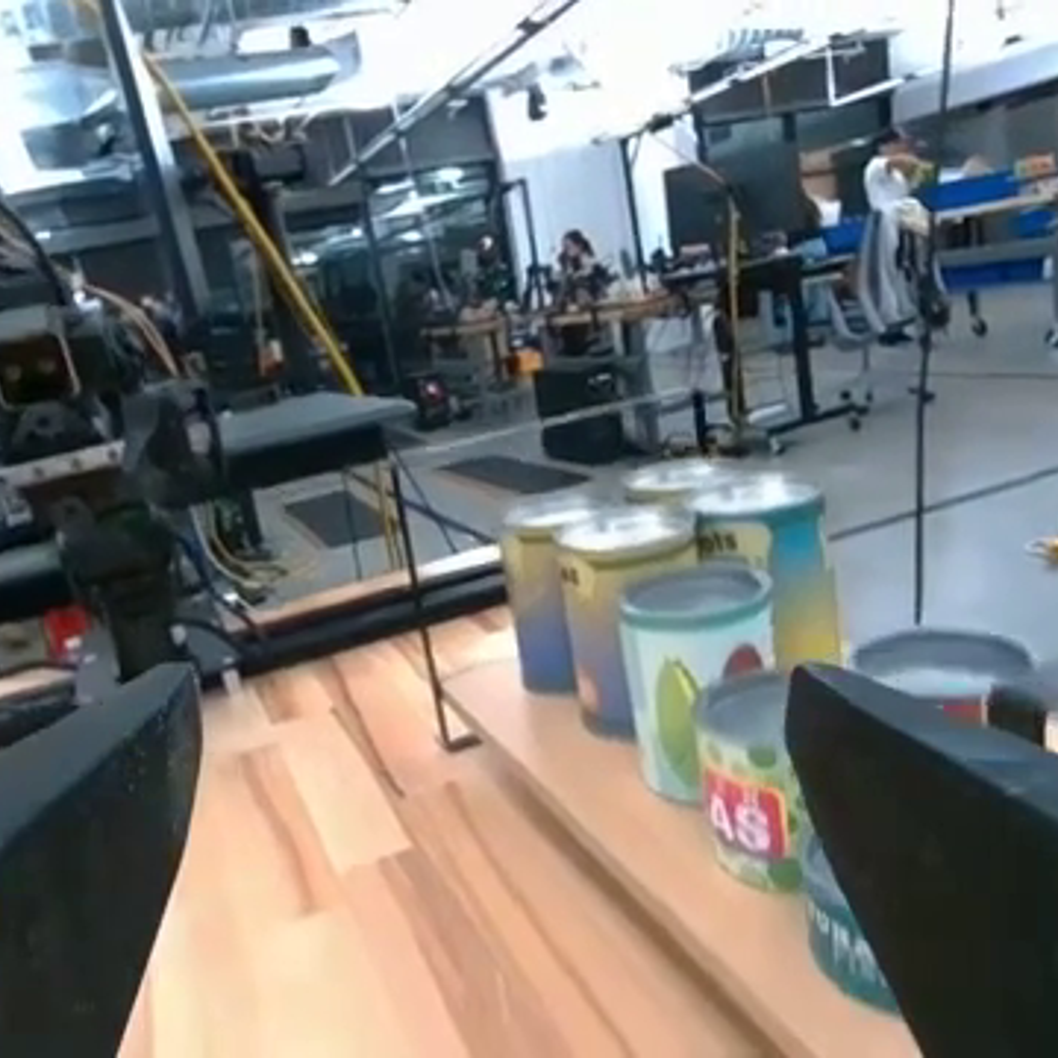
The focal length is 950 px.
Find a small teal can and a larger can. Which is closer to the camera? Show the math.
Small teal can: pixel (833, 959), depth ≈ 28.5 cm
Larger can: pixel (539, 515), depth ≈ 51.2 cm
Depths: 28.5 < 51.2
Answer: small teal can
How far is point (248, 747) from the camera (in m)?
0.635
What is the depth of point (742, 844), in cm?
33.3
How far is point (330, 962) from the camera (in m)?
0.407
